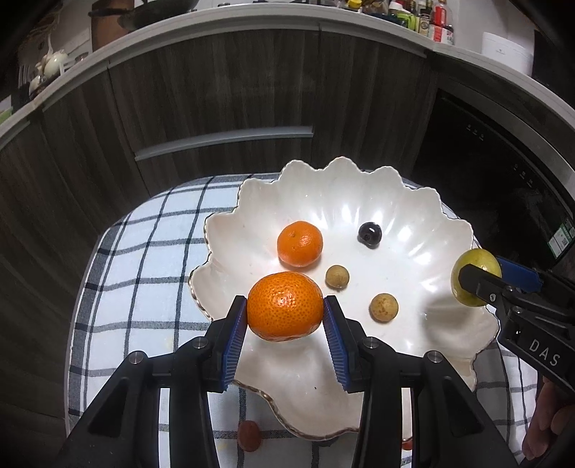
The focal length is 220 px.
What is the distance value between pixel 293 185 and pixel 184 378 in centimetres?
22.5

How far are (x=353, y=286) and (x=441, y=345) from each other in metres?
0.112

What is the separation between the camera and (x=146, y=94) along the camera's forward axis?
41.3 cm

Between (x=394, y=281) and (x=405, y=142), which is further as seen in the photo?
(x=405, y=142)

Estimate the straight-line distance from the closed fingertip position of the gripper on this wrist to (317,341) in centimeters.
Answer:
7.6

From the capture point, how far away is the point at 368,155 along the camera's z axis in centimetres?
69.4

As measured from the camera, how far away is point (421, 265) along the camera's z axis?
0.220 metres

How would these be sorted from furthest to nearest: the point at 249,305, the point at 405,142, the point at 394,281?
the point at 405,142 → the point at 394,281 → the point at 249,305

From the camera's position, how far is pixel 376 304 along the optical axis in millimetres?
182

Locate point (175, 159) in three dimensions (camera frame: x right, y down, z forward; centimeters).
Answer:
(-34.6, -27.2, 60.1)

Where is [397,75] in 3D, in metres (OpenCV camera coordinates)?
(0.340, -0.510, 0.453)

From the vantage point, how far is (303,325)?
10.5 centimetres

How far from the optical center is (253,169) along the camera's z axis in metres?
0.688

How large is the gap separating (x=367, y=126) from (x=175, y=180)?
65.9 cm

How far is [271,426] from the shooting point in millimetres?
137

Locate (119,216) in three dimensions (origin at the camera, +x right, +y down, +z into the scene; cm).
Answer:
(-68.0, -11.9, 72.3)

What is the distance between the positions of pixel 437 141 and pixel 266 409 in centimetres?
78.9

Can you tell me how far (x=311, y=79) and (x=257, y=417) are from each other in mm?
685

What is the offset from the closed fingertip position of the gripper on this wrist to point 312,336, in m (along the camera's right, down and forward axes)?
(0.025, 0.046, 0.052)

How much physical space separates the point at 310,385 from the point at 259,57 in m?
0.647

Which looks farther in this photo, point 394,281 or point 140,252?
point 140,252

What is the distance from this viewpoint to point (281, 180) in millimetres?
241

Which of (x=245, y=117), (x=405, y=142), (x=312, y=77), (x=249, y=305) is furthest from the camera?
(x=405, y=142)

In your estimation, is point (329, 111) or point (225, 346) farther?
point (329, 111)

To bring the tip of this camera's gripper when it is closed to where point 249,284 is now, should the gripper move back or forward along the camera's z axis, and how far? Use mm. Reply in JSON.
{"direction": "forward", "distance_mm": 73}

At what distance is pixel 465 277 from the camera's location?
116 mm

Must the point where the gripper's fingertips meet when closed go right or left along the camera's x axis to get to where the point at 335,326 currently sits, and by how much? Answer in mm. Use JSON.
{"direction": "right", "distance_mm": 23}
